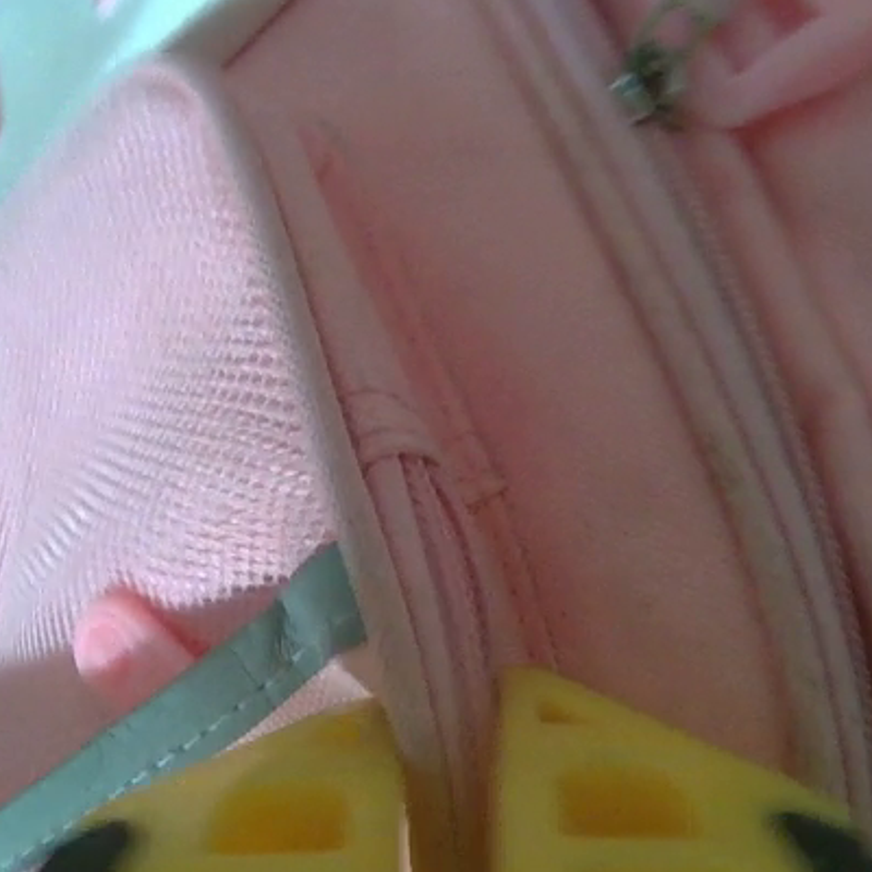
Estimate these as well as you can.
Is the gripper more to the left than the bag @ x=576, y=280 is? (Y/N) Y
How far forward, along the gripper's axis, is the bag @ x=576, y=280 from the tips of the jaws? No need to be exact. 4 cm
